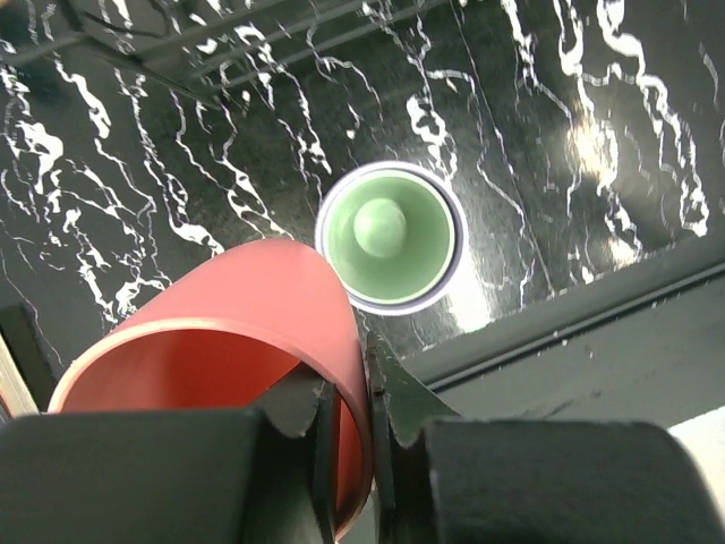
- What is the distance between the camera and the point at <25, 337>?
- roughly 38.9 cm
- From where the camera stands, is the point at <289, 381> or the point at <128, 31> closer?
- the point at <289, 381>
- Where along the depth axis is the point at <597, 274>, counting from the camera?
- roughly 38.6 cm
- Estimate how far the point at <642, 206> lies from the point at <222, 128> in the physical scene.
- roughly 36.1 cm
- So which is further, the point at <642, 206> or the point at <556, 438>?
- the point at <642, 206>
